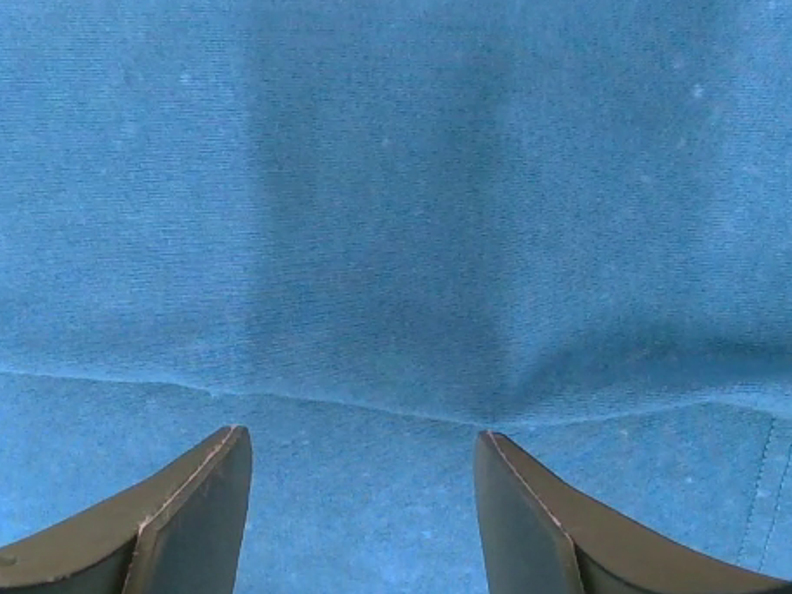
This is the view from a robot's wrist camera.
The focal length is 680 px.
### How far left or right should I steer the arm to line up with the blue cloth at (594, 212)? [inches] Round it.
right 2 inches

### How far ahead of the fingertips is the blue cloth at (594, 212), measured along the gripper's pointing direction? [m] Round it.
approx. 0.05 meters

